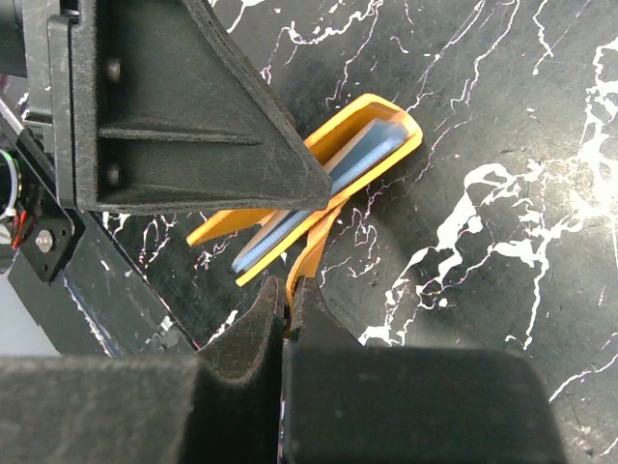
Query: Distance of point (268,23) from the lens?
Result: Somewhere near 10.3 inches.
Query: Straight-line distance, point (286,190) to point (248,40)?
Result: Close to 6.5 inches.
Query: Of the two, point (340,157) and point (248,40), which is closest to the camera?
Result: point (340,157)
Query: From the camera, how far is point (174,333)?
Result: Depth: 12.1 inches.
